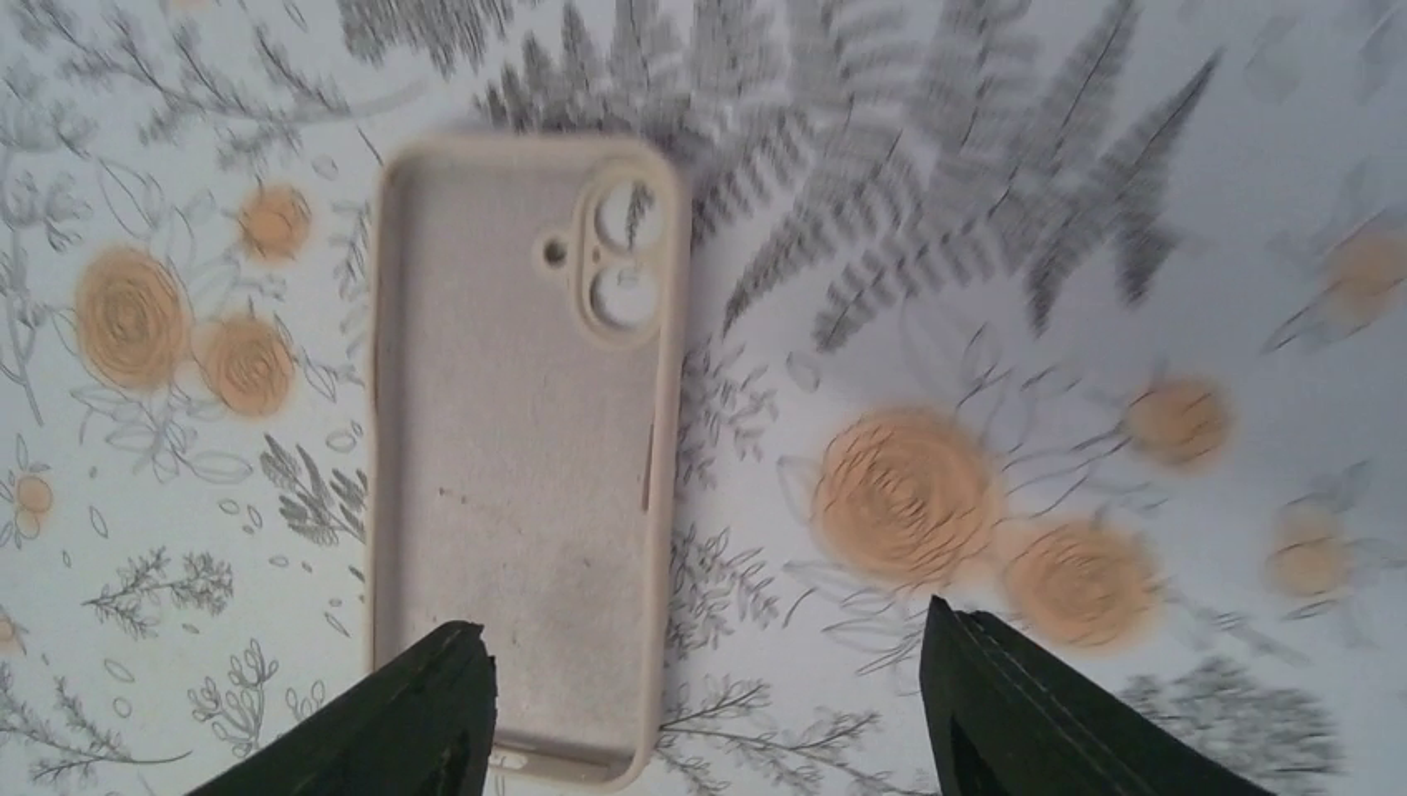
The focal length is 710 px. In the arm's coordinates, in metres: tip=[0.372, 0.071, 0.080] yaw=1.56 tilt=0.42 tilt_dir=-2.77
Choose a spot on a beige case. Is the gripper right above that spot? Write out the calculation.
Beige case: pixel (525, 397)
Spot straight below the gripper: (777, 534)
Error right in the image ≈ -0.061 m
Error up in the image ≈ 0.032 m
Image right, in the arm's axes = (cos(yaw), sin(yaw)) = (cos(1.56), sin(1.56)) = (0.011, 1.000)
Image up, in the arm's axes = (-sin(yaw), cos(yaw)) = (-1.000, 0.011)
Move = error right × image right + error up × image up = -0.061 × (0.011, 1.000) + 0.032 × (-1.000, 0.011) = (-0.033, -0.061) m
New position = tip + move = (0.372, 0.071) + (-0.033, -0.061) = (0.339, 0.010) m
Length of the move = √((-0.033)² + (-0.061)²) = 0.069 m
Lined up (within 0.02 m)? 0.069 ≥ 0.02, so no
